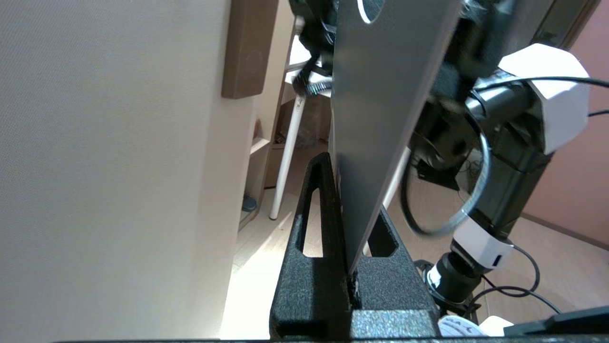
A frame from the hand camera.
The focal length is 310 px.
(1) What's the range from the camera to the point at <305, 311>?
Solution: 7.0 cm
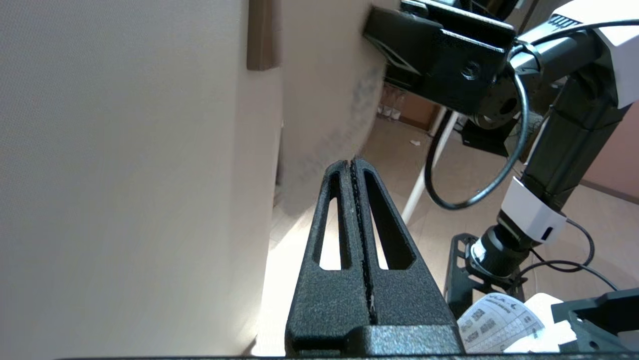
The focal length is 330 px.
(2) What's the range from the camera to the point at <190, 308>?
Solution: 58.1 cm
